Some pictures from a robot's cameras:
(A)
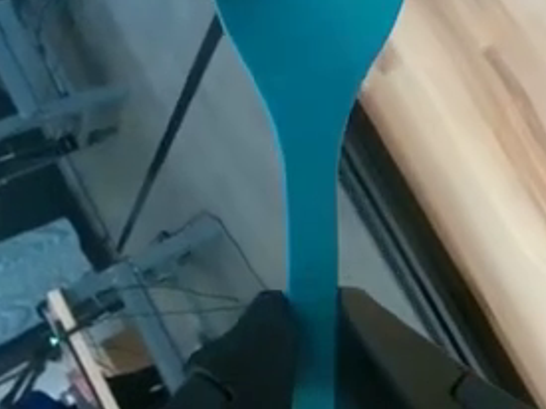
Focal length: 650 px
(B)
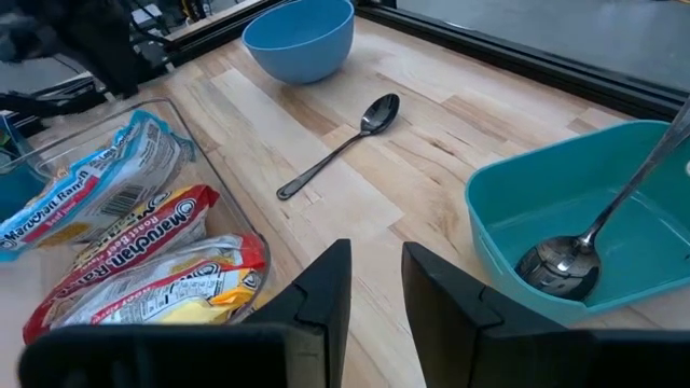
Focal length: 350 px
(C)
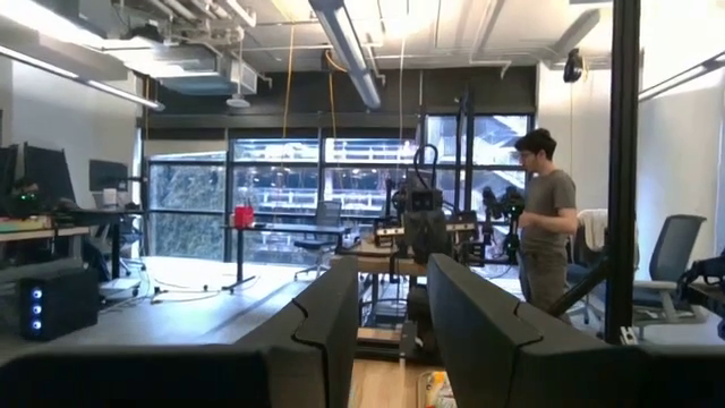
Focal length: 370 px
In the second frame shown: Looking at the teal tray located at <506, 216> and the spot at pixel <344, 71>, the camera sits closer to the teal tray located at <506, 216>.
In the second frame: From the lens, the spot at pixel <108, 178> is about 0.25 m away.
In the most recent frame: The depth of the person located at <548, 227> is 1.99 m.
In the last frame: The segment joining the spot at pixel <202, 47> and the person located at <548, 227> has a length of 4.13 m.
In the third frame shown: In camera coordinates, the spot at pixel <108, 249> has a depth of 4.19 m.
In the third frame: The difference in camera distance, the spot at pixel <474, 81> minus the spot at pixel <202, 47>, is 0.75 m.
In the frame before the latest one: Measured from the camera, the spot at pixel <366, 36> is 0.54 m away.
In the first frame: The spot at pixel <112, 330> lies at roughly 2.92 m from the camera.
